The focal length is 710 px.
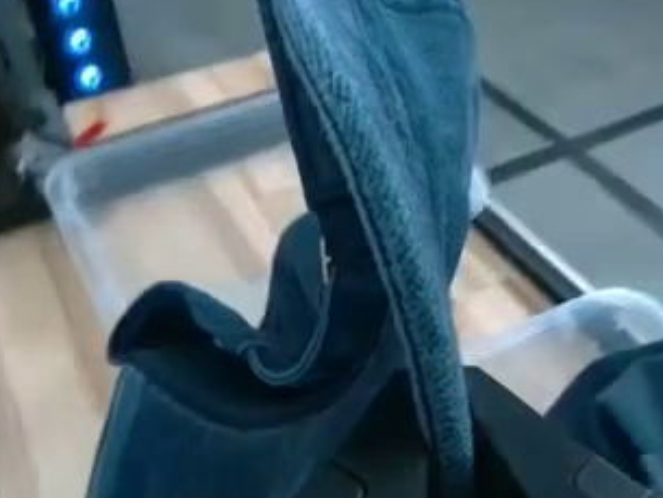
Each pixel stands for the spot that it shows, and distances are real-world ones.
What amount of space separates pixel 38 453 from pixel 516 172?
180.9 centimetres

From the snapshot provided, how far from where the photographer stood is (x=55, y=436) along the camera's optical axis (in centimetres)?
50.9

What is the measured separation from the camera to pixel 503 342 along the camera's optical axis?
1.826 ft

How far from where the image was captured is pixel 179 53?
278.7 cm

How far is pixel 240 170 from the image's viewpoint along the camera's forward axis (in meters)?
0.731

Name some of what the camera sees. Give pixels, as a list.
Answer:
- hat [344, 181]

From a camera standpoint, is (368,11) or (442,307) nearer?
(442,307)

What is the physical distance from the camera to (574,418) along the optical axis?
359 millimetres

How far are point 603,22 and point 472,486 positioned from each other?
302.9 cm

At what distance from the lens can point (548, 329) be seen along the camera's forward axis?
1.853ft

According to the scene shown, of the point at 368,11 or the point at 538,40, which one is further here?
the point at 538,40

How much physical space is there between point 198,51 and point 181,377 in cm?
278.7

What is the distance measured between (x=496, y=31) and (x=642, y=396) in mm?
2621

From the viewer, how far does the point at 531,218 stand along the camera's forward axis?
1.950m

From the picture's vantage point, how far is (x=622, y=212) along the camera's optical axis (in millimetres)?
1958

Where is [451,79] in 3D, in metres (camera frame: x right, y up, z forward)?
(0.020, 0.027, 0.115)

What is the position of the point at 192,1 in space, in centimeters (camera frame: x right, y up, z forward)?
(-58.2, 104.7, 310.5)

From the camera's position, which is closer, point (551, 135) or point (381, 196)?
point (381, 196)
